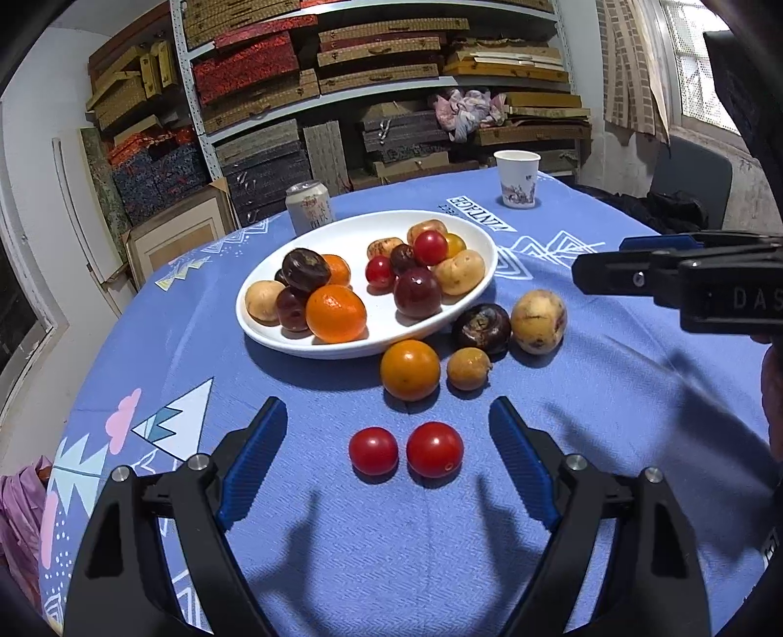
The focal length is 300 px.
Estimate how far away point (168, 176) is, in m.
1.061
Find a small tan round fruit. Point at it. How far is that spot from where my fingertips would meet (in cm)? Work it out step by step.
Where the fingertips would meet: pixel (386, 401), depth: about 13.1 cm
Small tan round fruit: pixel (469, 368), depth: about 17.8 cm
Forward = object depth - fingertip depth = 17.8 - 13.1 = 4.7 cm
Right of the fingertips: about 5.0 cm
Down from the fingertips: about -0.7 cm
Distance = sqrt(forward^2 + right^2 + down^2) = sqrt(4.7^2 + 5.0^2 + (-0.7)^2) = 6.9 cm
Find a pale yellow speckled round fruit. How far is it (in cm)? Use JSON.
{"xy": [539, 321], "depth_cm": 17.9}
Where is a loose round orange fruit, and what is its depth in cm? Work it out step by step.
Position in the image: (410, 370)
Opposite edges: (406, 339), (413, 402)
Size in the image = sqrt((413 - 406)^2 + (402 - 339)^2) = 63 px
Actual size: about 3.9 cm
Distance from the camera = focal length * actual size / size in the image = 300 * 3.9 / 63 = 18.6 cm
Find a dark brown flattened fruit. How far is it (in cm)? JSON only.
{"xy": [481, 329], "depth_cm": 20.7}
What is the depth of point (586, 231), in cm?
32.9
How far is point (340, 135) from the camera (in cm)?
115.6
